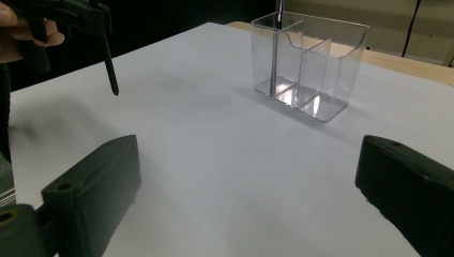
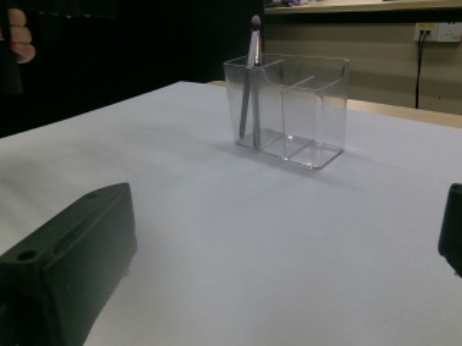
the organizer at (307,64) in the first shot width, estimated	5 in
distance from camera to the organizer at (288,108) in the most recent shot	12 in
